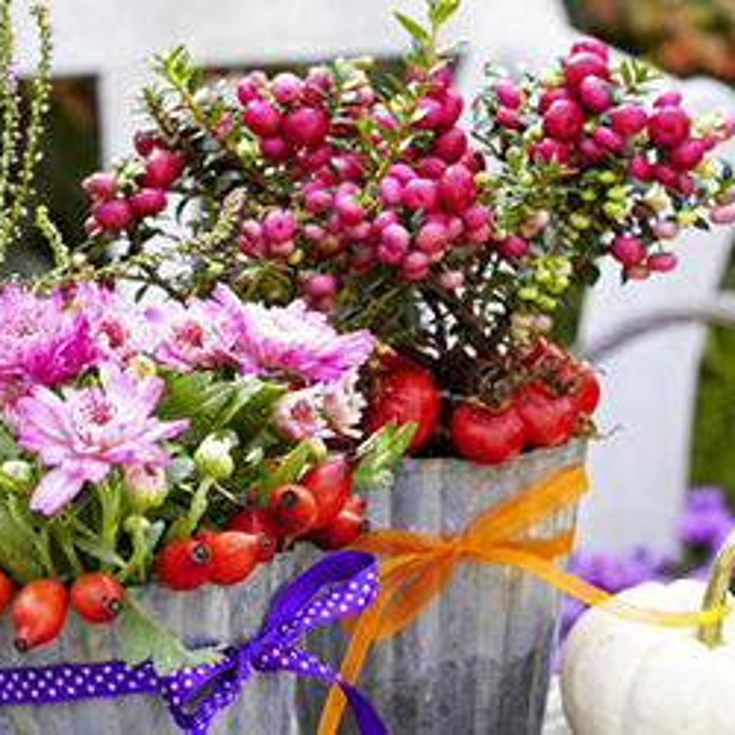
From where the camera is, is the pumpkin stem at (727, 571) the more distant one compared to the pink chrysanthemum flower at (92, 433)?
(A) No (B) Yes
(B) Yes
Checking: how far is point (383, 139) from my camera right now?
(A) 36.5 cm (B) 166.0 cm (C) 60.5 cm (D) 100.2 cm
(D) 100.2 cm
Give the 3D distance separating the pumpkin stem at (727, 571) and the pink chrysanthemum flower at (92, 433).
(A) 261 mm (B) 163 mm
(A) 261 mm
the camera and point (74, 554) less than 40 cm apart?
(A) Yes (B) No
(B) No
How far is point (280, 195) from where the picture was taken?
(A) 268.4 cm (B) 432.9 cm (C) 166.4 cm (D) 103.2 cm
(D) 103.2 cm
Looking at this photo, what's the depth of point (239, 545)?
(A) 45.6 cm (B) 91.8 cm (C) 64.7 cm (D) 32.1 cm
(B) 91.8 cm
